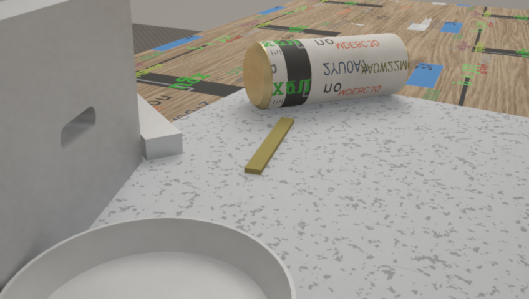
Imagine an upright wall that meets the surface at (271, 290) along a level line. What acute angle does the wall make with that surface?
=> 27°
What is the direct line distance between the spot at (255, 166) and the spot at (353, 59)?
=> 14.9 cm
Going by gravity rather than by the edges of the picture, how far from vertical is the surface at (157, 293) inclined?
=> 90°
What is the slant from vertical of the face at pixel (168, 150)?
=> 0°
